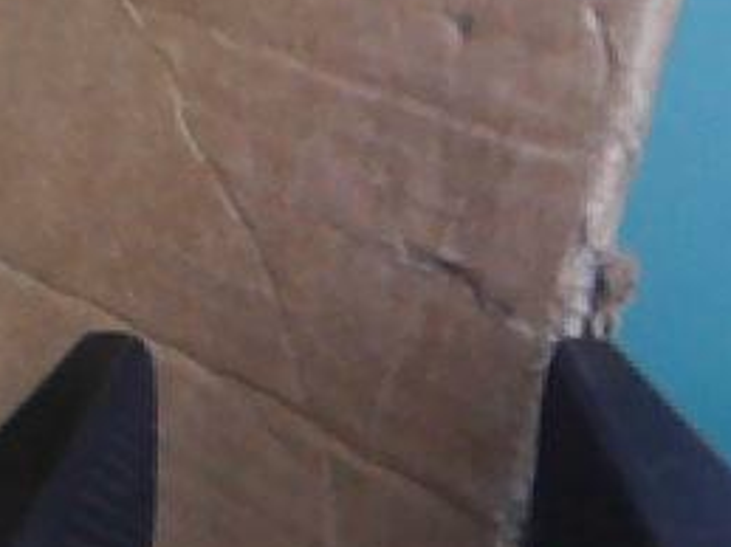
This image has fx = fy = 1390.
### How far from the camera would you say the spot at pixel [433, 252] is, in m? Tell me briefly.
I'd estimate 0.132 meters.

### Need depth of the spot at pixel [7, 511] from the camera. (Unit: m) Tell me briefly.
It's about 0.090 meters away.

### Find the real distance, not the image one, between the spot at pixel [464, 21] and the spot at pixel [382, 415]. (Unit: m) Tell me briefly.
0.038 meters or so.

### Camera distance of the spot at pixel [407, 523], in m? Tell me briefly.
0.134 meters.

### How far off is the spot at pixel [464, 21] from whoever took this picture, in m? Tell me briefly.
That's 0.130 meters.

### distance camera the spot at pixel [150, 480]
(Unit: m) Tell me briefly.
The depth is 0.120 meters.

